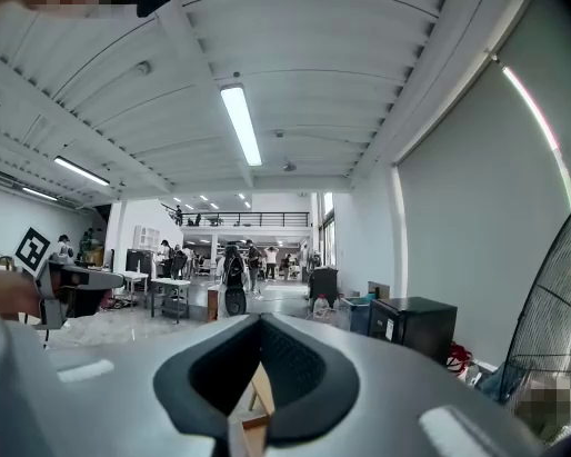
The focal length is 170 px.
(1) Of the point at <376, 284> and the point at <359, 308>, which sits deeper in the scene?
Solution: point at <376, 284>
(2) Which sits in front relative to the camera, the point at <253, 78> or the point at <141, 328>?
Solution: point at <253, 78>
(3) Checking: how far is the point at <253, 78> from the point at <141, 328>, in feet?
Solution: 12
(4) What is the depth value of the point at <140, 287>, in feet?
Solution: 10
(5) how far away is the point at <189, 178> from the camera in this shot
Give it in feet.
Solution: 10
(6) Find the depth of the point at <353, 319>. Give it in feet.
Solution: 6
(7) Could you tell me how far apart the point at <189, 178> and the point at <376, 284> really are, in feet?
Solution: 13
